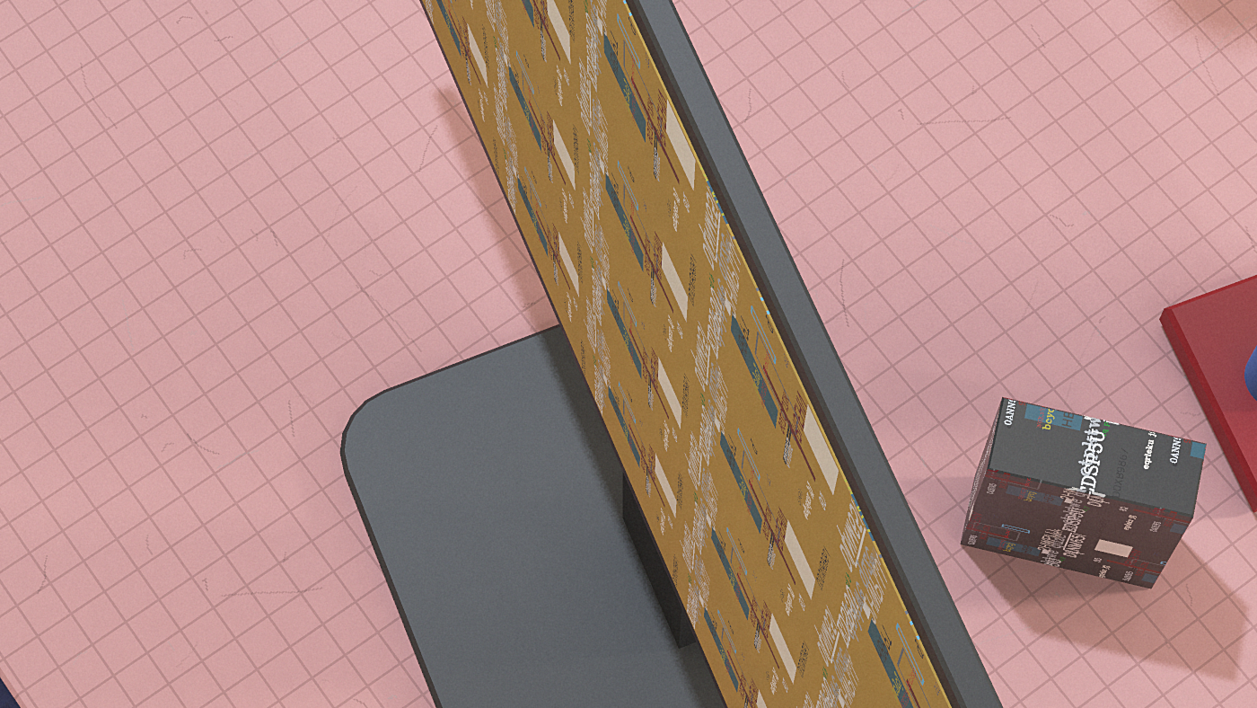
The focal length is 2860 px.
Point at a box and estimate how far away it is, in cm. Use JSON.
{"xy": [1082, 493], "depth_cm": 99.9}
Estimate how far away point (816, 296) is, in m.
1.118
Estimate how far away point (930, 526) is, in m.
1.083
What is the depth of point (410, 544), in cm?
107.0
